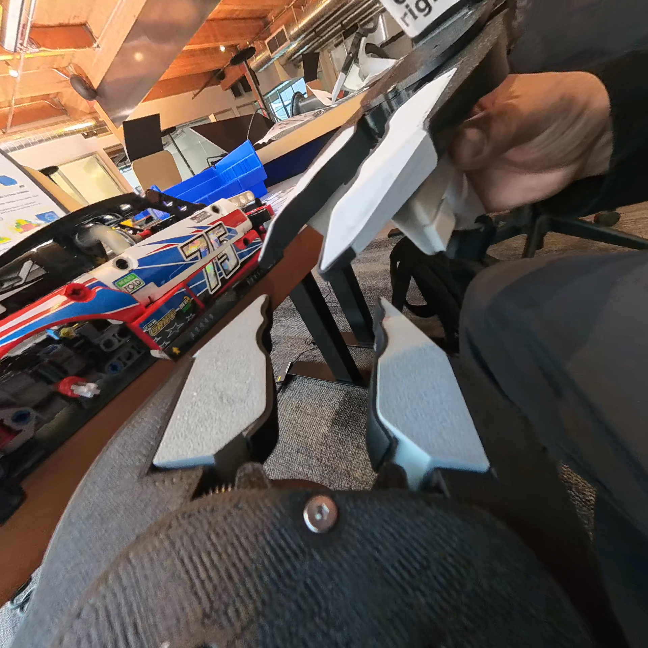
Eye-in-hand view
Which one is deeper in the image, the part-built lego race car located at (139, 273) or pixel (452, 113)?
[1] pixel (452, 113) [2] the part-built lego race car located at (139, 273)
[2]
Please tell me the depth of pixel (152, 43) as seen from the camera.
[1] 413.3 cm [2] 267.3 cm
[1]
How far does the camera sit from pixel (33, 199)?
[1] 26.0 cm [2] 54.3 cm
[2]
Which of these is closer to the viewer: pixel (332, 264) or pixel (62, 200)?
[1] pixel (332, 264) [2] pixel (62, 200)
[1]
What's the z-distance of pixel (539, 300) from the camera?
[1] 23.3 cm [2] 39.3 cm
[1]
